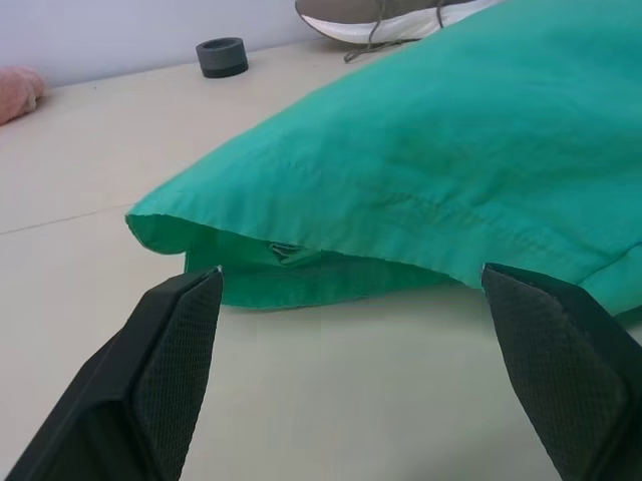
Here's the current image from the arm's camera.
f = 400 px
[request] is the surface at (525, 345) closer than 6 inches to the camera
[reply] Yes
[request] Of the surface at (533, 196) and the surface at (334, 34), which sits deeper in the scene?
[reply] surface at (334, 34)
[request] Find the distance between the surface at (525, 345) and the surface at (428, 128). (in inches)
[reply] 3.4
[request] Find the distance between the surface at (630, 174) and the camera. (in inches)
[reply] 5.5
